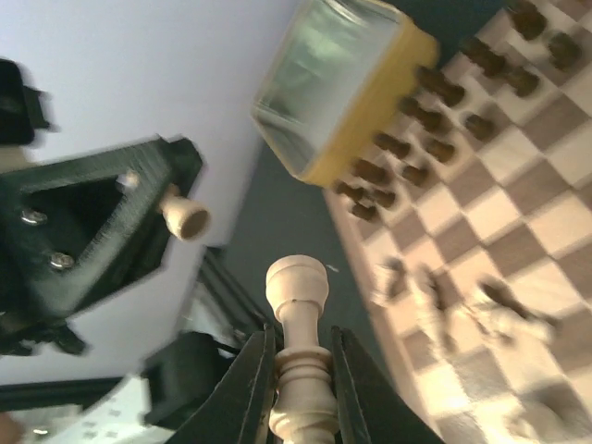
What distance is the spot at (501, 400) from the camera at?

The depth is 22.3 cm.

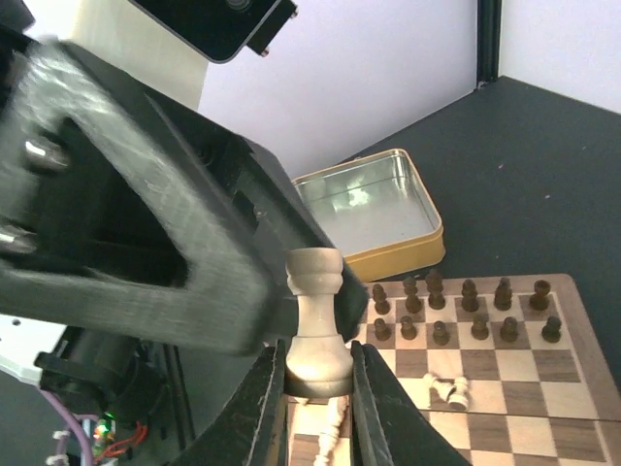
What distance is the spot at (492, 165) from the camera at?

The depth is 55.8 cm.

